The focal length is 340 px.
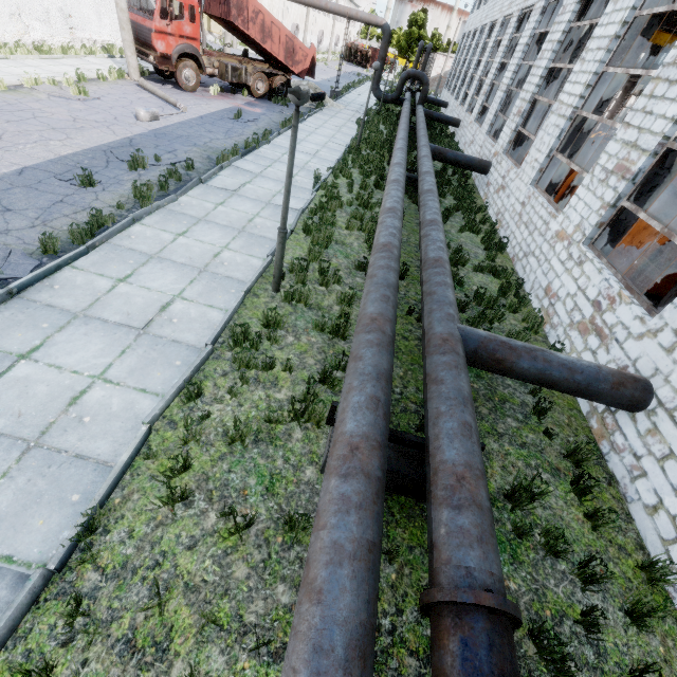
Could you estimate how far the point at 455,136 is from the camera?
2556 cm

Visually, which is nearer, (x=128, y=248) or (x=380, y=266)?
(x=380, y=266)

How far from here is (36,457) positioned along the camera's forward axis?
366 cm

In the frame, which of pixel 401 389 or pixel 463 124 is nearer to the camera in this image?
pixel 401 389

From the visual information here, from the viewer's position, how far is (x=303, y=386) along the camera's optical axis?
517 centimetres

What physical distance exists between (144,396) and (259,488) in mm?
1988

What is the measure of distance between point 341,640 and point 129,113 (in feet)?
56.1

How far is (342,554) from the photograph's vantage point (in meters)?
2.47

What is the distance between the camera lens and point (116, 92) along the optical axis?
1470cm

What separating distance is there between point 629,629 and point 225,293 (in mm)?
7193

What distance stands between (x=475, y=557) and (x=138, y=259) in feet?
23.2

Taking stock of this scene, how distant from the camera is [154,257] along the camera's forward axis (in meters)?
6.71

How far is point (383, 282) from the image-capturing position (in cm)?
540

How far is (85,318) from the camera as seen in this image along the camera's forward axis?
520 centimetres

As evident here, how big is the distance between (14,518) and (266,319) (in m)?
3.74

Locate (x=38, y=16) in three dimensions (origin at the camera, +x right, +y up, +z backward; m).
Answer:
(-15.10, 16.22, -17.05)

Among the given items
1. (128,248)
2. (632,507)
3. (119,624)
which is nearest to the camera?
(119,624)

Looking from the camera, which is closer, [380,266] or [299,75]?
[380,266]

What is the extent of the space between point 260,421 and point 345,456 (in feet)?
6.08

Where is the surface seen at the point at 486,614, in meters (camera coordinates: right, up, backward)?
(1.04, -1.95, -2.39)

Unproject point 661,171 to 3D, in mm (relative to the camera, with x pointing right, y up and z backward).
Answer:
(6638, 3422, -6953)

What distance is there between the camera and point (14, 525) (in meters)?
3.20

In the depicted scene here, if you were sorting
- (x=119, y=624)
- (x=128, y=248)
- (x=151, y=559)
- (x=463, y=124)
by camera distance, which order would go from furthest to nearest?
(x=463, y=124), (x=128, y=248), (x=151, y=559), (x=119, y=624)
